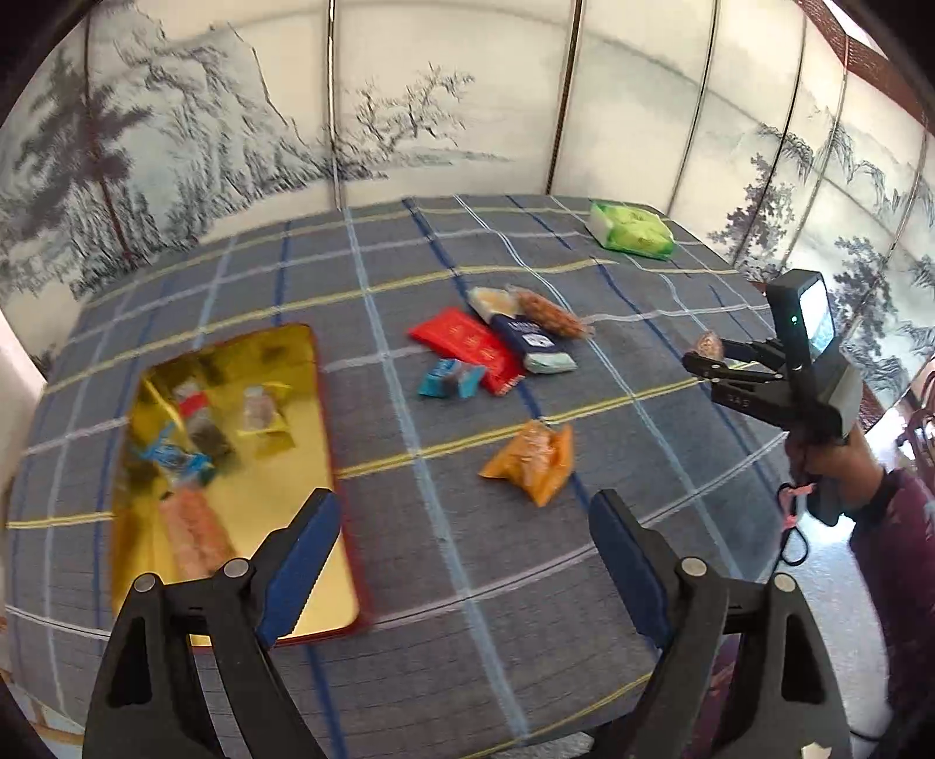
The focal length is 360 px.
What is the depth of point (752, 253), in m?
1.10
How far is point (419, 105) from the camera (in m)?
0.54
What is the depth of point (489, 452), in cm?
27.1
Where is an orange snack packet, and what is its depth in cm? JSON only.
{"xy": [537, 459], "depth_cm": 23.1}
